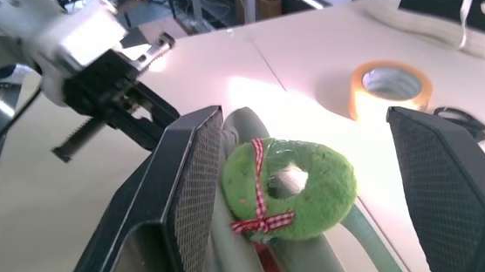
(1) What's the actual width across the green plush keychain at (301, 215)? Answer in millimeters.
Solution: The estimated width of the green plush keychain at (301, 215) is 73 millimeters.
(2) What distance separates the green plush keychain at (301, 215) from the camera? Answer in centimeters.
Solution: The green plush keychain at (301, 215) is at a depth of 17.4 centimeters.
